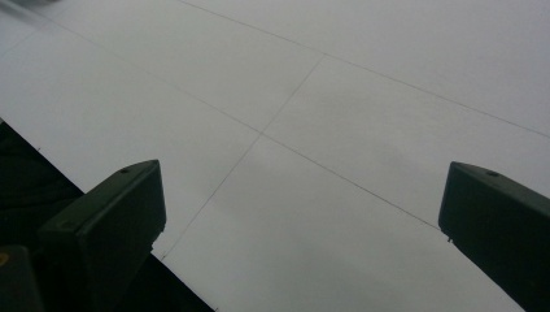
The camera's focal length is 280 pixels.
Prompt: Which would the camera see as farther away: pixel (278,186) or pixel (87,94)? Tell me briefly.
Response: The more distant is pixel (87,94).

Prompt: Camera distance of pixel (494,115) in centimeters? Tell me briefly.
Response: Somewhere near 19.3 cm.

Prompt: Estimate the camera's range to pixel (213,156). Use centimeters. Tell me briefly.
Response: 20.8 cm.

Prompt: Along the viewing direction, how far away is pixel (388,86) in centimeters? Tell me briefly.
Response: It's roughly 21.6 cm from the lens.

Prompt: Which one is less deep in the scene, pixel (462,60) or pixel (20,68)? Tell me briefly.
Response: Pixel (462,60) is in front.

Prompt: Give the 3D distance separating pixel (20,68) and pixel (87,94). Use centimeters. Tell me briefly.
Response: ~9.9 cm

